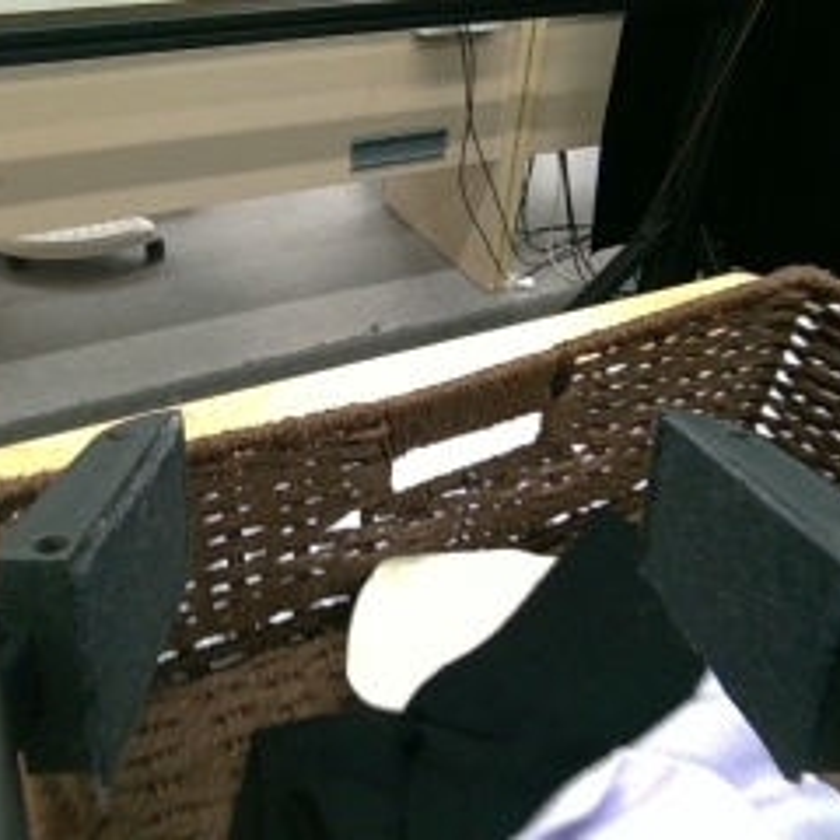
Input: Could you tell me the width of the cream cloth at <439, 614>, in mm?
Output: roughly 49 mm
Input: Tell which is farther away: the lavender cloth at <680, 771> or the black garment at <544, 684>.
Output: The black garment is the farther one.
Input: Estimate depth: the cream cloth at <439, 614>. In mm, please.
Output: 311 mm, roughly.
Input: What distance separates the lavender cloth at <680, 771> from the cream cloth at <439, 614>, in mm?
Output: They're about 104 mm apart.
